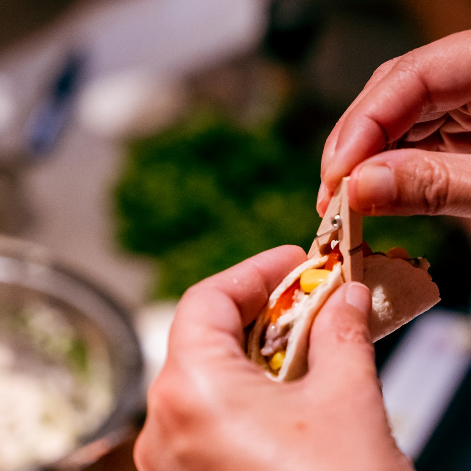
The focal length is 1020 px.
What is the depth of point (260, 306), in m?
0.361
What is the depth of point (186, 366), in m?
0.318
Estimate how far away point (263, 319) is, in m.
0.360
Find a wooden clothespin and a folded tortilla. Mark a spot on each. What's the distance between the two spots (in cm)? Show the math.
Wooden clothespin: pixel (342, 235), depth ~ 34.3 cm
Folded tortilla: pixel (383, 318), depth ~ 36.3 cm
Gap across the image ~ 3.2 cm
Depth gap = 36.3 - 34.3 = 2.0 cm
Straight-line distance = sqrt(gap across the image**2 + depth gap**2) = sqrt(3.2**2 + 2.0**2) = 3.8 cm
